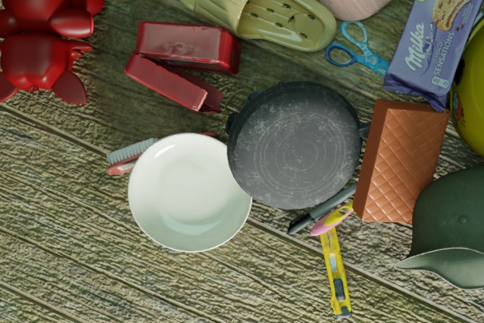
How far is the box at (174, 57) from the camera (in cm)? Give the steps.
Edge pixels: (136, 38), (238, 71)
True size across the view ~ 15.3 cm
Apparent size = sqrt((238 - 136)**2 + (71 - 38)**2) = 107 px
Focal length ~ 730 px
Depth = focal length * true size / apparent size = 730 * 15.3 / 107 = 104.4 cm
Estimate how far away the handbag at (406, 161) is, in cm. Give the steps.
Edge pixels: (413, 103), (385, 222)
True size across the view ~ 17.8 cm
Apparent size = sqrt((413 - 385)**2 + (222 - 103)**2) = 122 px
Depth = focal length * true size / apparent size = 730 * 17.8 / 122 = 106.5 cm
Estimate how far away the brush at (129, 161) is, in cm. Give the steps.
Edge pixels: (106, 170), (214, 131)
True size across the view ~ 17.4 cm
Apparent size = sqrt((214 - 106)**2 + (170 - 131)**2) = 115 px
Depth = focal length * true size / apparent size = 730 * 17.4 / 115 = 110.5 cm
